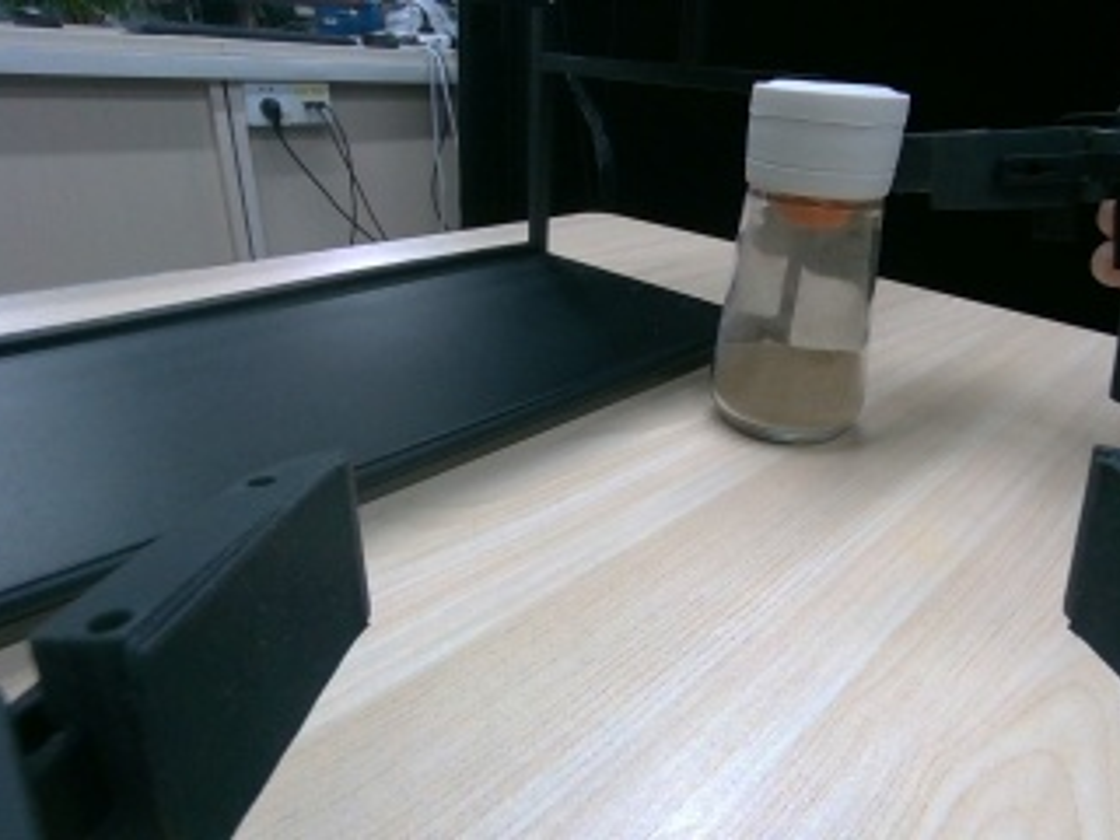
Q1. Guess the length of the white lid. Reply in plain English.
A1. Taking its longest dimension, the white lid measures about 54 mm.

Q2. Width of the white lid greater than 50 mm?
A2. no

Q3. Say the depth of the white lid. Reply in plain English.
A3. In camera coordinates, the white lid has a depth of 259 mm.

